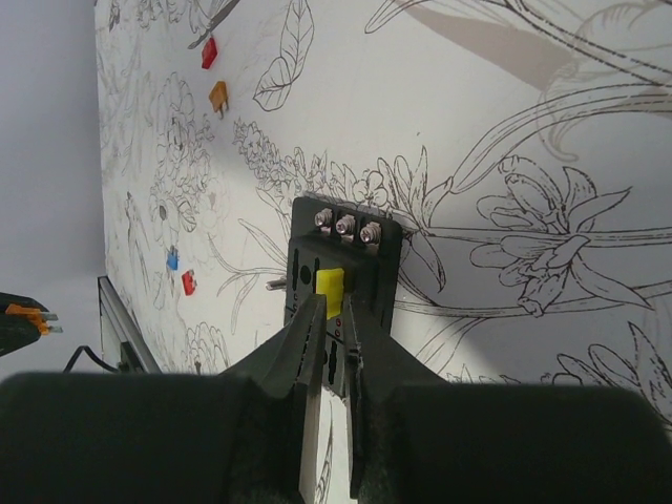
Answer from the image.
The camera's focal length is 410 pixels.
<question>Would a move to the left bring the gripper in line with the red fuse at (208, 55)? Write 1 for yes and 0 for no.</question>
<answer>1</answer>
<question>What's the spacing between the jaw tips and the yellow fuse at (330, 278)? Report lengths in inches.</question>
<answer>Roughly 0.4 in</answer>
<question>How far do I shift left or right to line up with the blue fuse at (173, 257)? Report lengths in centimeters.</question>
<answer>15.0 cm left</answer>
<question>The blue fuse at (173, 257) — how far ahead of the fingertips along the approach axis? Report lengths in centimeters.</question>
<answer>Roughly 16.2 cm</answer>
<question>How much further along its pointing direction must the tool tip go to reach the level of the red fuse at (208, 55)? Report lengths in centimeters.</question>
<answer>Roughly 20.2 cm</answer>
